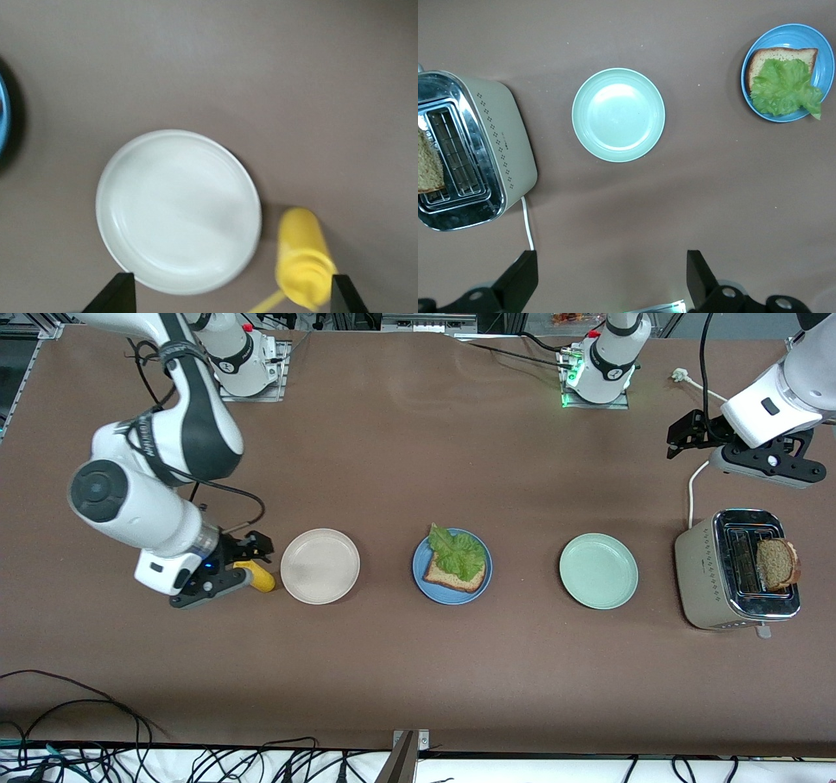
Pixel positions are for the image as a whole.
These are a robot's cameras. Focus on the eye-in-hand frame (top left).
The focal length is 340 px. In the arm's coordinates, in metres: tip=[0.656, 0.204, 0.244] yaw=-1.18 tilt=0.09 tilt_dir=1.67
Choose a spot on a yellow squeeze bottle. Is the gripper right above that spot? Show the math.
Yellow squeeze bottle: pixel (302, 254)
Spot straight below the gripper: (265, 191)
Error right in the picture ~ 0.038 m
Error up in the picture ~ -0.026 m
Picture right, in the arm's axes = (cos(yaw), sin(yaw)) = (cos(-1.18), sin(-1.18)) = (0.381, -0.925)
Picture up, in the arm's axes = (-sin(yaw), cos(yaw)) = (0.925, 0.381)
Move = error right * picture right + error up * picture up = 0.038 * (0.381, -0.925) + (-0.026) * (0.925, 0.381) = (-0.010, -0.045) m
Target = tip + move = (0.656, 0.204) + (-0.010, -0.045) = (0.646, 0.159) m
Distance to move = sqrt((-0.010)**2 + (-0.045)**2) = 0.046 m
Lined up (within 0.02 m)? 0.046 >= 0.02, so no
